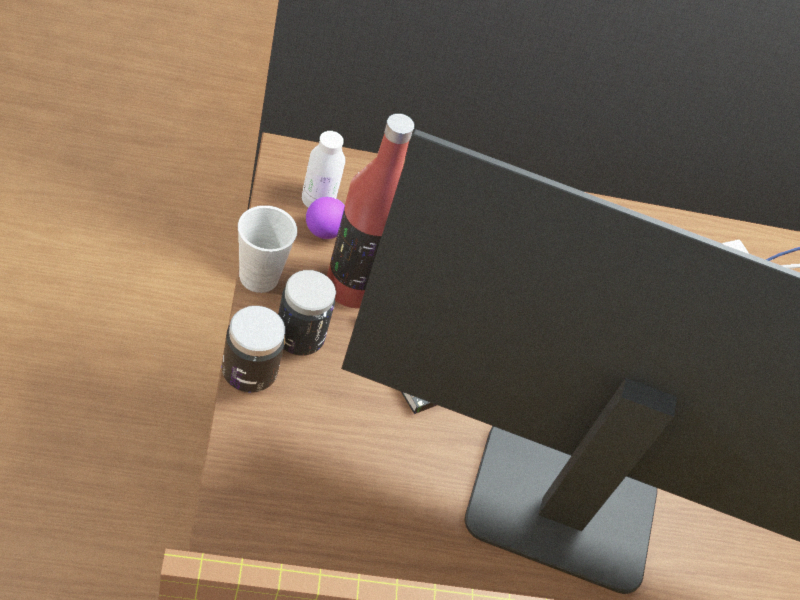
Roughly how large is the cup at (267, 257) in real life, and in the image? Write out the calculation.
Real span: about 11.1 cm
Opposite edges: (267, 206), (267, 291)
Span in pixels = 291 - 206 = 85 px
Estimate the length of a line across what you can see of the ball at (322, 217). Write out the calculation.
Real span: about 5.3 cm
Opposite edges: (318, 236), (328, 197)
Span in pixels = sqrt((328 - 318)^2 + (236 - 197)^2) = 40 px
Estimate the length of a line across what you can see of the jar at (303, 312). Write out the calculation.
Real span: about 6.2 cm
Opposite edges: (280, 306), (330, 319)
Span in pixels = sqrt((330 - 280)^2 + (319 - 306)^2) = 52 px
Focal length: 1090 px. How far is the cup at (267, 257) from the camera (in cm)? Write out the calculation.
Depth = focal length * real span / span in pixels = 1090 * 11.1 / 85 = 142.3 cm
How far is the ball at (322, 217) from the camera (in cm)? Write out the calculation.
Depth = focal length * real span / span in pixels = 1090 * 5.3 / 40 = 144.4 cm
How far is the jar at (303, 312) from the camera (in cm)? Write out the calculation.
Depth = focal length * real span / span in pixels = 1090 * 6.2 / 52 = 130.0 cm
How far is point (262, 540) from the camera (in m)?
1.213
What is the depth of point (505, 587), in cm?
124.0
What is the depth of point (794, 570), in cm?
133.3
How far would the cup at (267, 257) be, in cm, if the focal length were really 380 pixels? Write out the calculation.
Depth = focal length * real span / span in pixels = 380 * 11.1 / 85 = 49.6 cm
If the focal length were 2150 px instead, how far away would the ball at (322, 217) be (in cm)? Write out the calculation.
Depth = focal length * real span / span in pixels = 2150 * 5.3 / 40 = 284.9 cm
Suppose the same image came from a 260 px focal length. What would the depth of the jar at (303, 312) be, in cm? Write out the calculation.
Depth = focal length * real span / span in pixels = 260 * 6.2 / 52 = 31.0 cm
